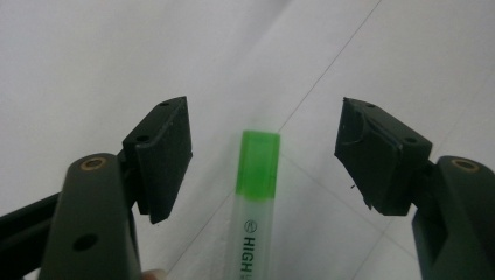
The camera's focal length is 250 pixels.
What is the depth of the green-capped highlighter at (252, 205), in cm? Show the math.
True span ≈ 2.2 cm
Edges: (234, 204), (272, 208)
Span in pixels = √((272 − 234)² + (208 − 204)²) = 38 px
Depth = focal length × true span / span in pixels = 250 × 2.2 / 38 = 14.5 cm
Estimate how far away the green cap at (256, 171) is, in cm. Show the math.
True span ≈ 4.1 cm
Edges: (254, 200), (261, 132)
Span in pixels = √((261 − 254)² + (200 − 132)²) = 68 px
Depth = focal length × true span / span in pixels = 250 × 4.1 / 68 = 15.1 cm
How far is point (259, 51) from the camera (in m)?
0.18
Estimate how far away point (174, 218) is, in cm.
15.9
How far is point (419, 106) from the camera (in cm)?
17.5
